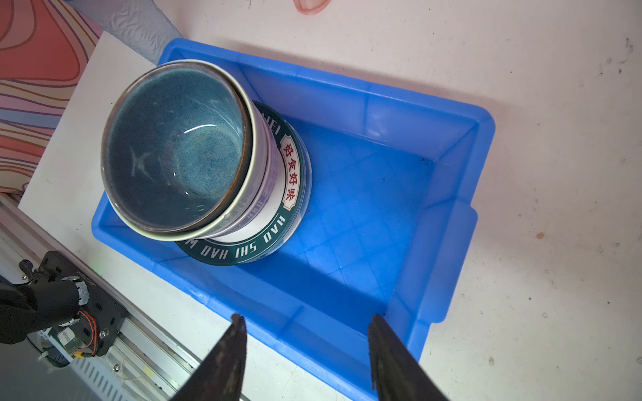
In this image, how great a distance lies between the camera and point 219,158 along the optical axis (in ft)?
0.811

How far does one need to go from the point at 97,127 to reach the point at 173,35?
0.719 feet

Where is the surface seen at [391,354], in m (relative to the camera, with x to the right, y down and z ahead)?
(0.026, 0.045, 0.070)

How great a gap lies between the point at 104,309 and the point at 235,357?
0.408 metres

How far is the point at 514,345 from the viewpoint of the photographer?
0.765ft

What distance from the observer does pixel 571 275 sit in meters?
0.231

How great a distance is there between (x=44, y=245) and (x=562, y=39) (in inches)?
32.88

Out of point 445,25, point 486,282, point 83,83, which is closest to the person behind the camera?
point 486,282

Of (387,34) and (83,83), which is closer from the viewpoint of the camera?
(387,34)

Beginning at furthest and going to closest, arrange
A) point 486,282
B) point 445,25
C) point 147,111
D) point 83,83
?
point 83,83 → point 445,25 → point 486,282 → point 147,111

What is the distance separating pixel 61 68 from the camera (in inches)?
18.72

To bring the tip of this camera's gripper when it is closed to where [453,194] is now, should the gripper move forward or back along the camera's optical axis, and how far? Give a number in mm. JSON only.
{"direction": "forward", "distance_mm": 91}

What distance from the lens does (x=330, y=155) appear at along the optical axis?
0.304m

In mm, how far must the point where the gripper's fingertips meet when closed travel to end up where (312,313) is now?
190

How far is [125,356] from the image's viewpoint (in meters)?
0.335

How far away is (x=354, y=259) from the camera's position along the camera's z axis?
278 millimetres

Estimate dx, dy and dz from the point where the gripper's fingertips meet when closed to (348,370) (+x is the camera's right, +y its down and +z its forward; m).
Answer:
(0.035, 0.085, 0.094)

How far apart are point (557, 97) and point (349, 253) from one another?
29.2cm

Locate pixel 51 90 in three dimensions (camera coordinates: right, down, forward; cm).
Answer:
(-54.4, -21.8, 47.5)

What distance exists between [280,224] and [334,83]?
0.153 m

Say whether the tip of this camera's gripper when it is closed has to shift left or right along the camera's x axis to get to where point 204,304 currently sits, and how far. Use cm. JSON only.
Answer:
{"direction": "left", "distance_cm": 9.8}

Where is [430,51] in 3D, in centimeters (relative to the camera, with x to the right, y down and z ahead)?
(16.3, -18.5, 29.9)

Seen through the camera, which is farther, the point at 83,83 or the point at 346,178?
the point at 83,83

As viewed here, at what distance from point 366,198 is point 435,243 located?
10.7 cm

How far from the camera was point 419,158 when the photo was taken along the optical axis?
277mm

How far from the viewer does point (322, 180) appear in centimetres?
30.1

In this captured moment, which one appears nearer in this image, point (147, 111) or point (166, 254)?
point (147, 111)
